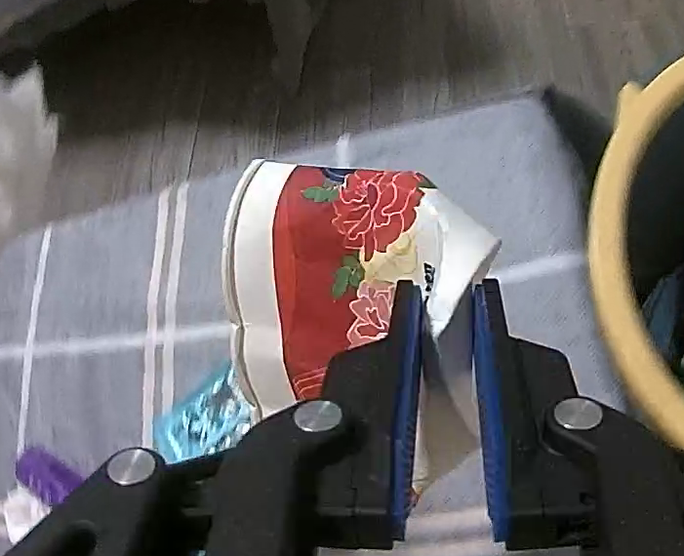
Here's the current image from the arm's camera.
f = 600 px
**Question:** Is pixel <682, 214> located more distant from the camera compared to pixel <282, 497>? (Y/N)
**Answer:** Y

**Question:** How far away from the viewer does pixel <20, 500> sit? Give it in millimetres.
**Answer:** 342

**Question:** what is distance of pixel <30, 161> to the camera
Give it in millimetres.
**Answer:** 164

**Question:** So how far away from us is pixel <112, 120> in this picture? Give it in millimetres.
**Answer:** 823

